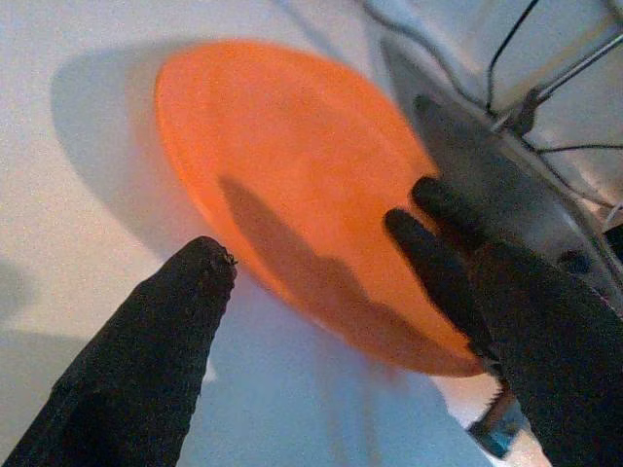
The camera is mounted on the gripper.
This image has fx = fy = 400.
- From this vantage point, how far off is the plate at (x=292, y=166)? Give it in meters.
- 0.217 m
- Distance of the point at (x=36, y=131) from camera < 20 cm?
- Yes
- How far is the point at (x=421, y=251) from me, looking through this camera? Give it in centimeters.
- 16.6 cm
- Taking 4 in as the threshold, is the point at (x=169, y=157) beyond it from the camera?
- Yes
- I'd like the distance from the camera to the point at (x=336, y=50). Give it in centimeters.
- 36.9 cm
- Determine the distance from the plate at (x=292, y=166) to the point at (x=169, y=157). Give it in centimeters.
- 7.5 cm
